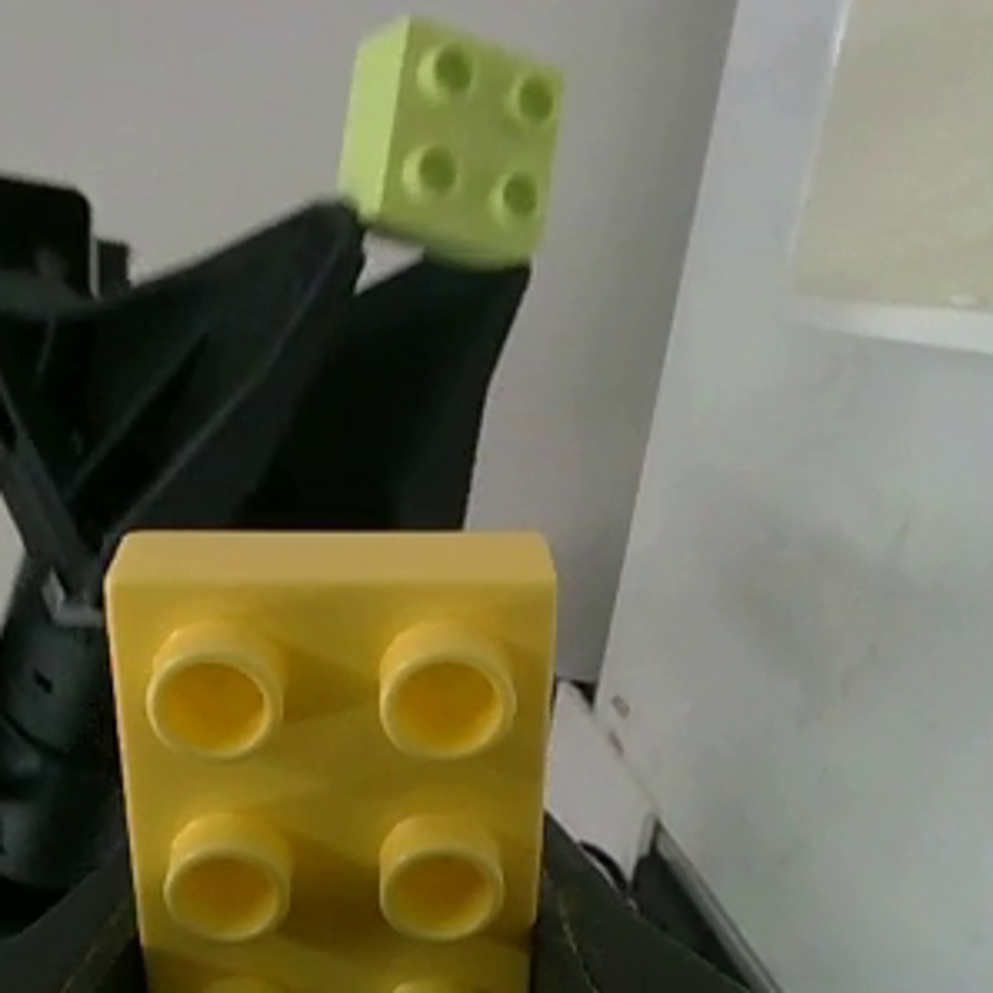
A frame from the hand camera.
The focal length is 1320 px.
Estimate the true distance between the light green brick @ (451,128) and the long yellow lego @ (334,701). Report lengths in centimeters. 14.4 cm.
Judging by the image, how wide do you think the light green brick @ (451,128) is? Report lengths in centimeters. 3.3 cm.
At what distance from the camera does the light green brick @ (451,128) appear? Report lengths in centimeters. 21.0 cm.
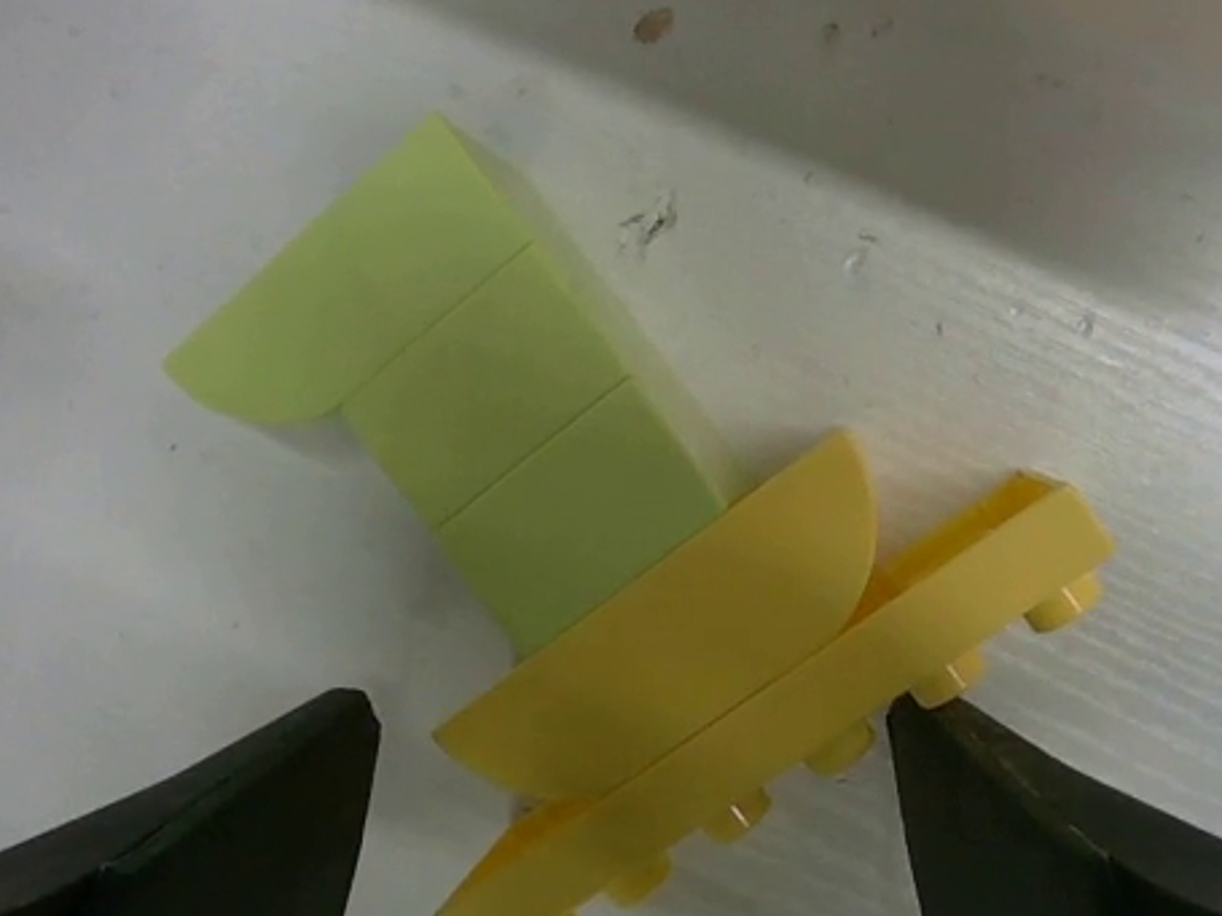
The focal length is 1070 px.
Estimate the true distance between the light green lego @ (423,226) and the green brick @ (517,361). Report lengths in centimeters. 1.9 cm.
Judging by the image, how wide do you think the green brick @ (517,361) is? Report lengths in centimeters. 1.8 cm.
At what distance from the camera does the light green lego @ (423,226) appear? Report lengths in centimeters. 12.0 cm.
